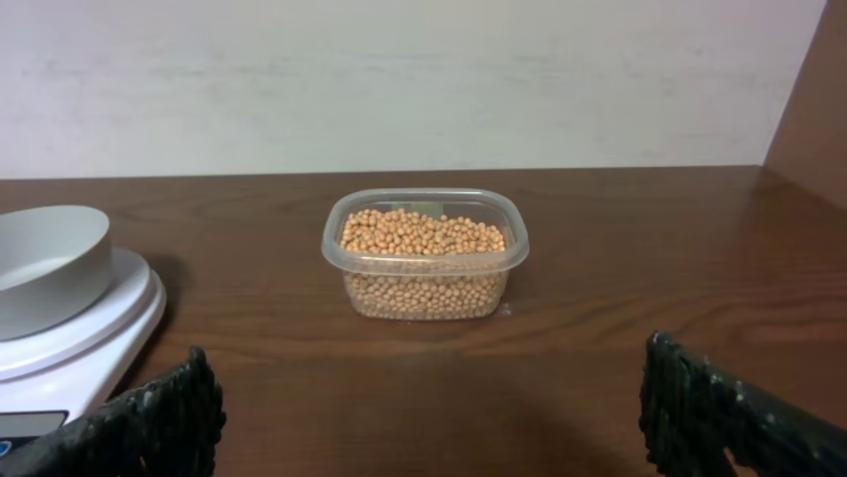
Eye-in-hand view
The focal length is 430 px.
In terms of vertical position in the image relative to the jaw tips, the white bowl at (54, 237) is further up.
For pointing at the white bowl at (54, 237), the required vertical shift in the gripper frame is down.
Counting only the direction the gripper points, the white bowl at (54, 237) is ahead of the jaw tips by 23.9 centimetres.
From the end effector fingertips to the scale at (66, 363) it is 30.6 centimetres.
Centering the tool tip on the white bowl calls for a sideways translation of 29.8 centimetres to the left.
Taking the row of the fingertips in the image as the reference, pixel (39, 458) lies below it.
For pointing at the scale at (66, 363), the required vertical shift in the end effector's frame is down.
